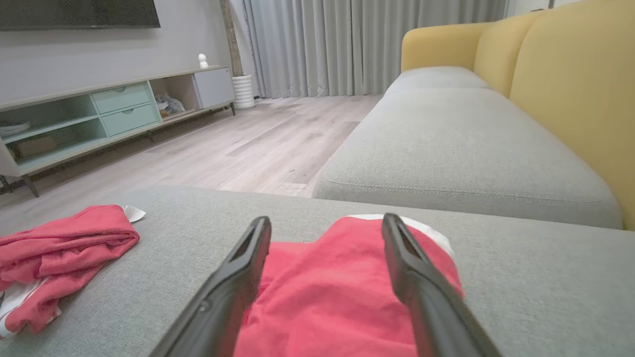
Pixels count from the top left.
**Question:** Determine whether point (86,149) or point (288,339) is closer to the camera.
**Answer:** Point (288,339)

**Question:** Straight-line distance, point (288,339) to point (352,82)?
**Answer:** 368cm

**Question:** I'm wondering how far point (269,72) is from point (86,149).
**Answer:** 259cm

